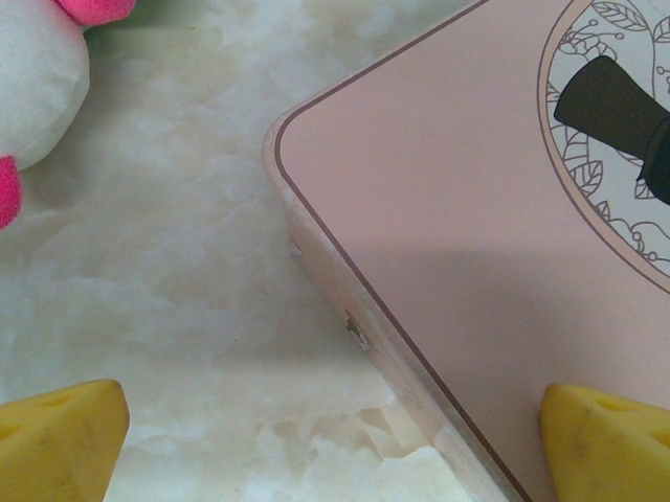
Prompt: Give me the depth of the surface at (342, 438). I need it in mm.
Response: 171 millimeters

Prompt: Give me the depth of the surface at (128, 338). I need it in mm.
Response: 178 millimeters

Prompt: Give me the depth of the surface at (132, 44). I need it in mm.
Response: 215 millimeters

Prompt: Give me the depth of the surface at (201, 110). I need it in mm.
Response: 207 millimeters

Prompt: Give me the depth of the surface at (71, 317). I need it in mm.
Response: 180 millimeters

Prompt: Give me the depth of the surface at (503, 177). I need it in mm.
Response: 109 millimeters

